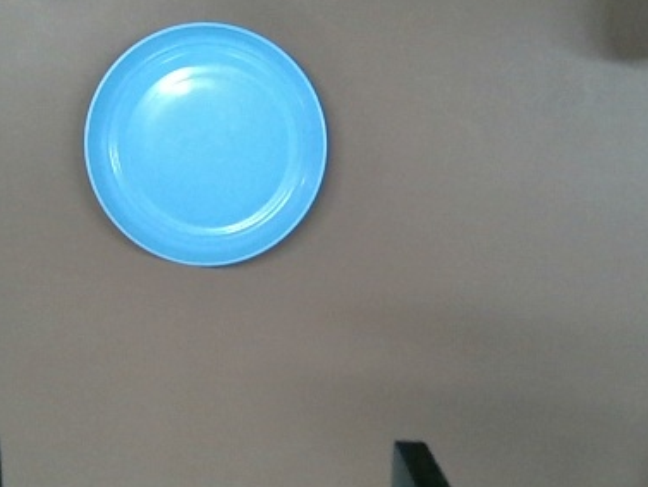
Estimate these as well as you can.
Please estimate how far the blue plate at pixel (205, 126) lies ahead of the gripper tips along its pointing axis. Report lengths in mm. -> 408 mm.
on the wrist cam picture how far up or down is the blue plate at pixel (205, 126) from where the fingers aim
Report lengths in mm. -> Up 87 mm.
